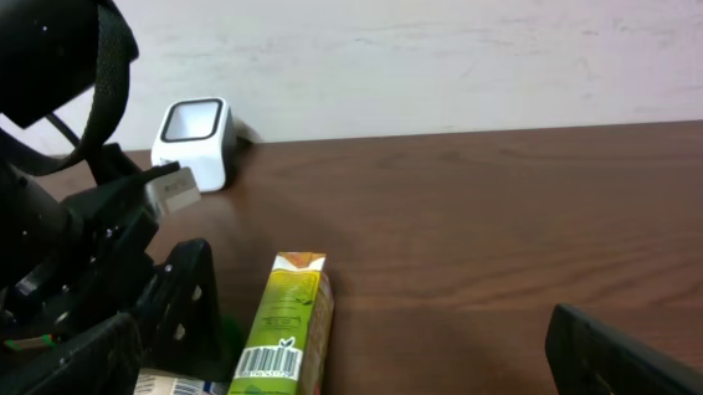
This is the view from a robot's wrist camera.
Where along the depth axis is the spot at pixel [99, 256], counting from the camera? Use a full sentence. Along the camera's viewing axis, the spot at pixel [99, 256] is 169 mm out.
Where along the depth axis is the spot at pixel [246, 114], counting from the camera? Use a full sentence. Along the camera's viewing axis, the spot at pixel [246, 114] is 605 mm out.
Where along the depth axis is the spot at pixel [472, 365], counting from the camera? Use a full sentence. Along the camera's viewing axis, the spot at pixel [472, 365] is 271 mm out.
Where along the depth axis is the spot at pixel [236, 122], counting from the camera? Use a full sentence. Along the camera's viewing axis, the spot at pixel [236, 122] is 611 mm out.
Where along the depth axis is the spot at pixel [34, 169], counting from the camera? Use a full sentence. Along the camera's viewing axis, the spot at pixel [34, 169] is 169 mm out.
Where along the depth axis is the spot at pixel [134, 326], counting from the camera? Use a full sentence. Along the camera's viewing axis, the spot at pixel [134, 326] is 90 mm out.
